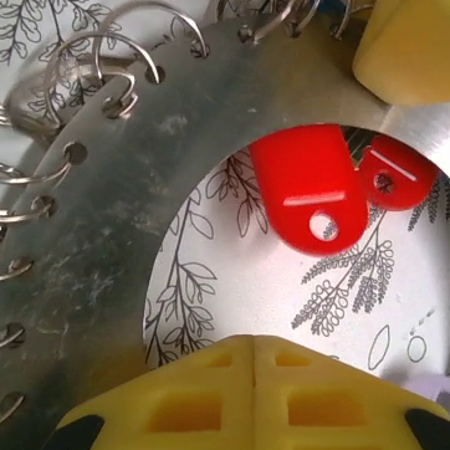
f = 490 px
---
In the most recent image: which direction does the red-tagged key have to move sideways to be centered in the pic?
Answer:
left
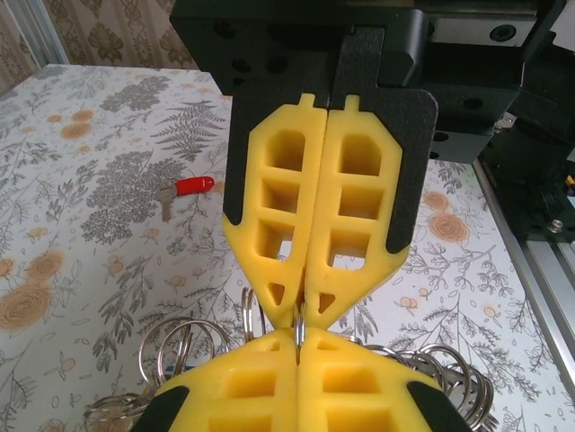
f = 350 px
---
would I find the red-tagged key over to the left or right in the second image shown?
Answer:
left
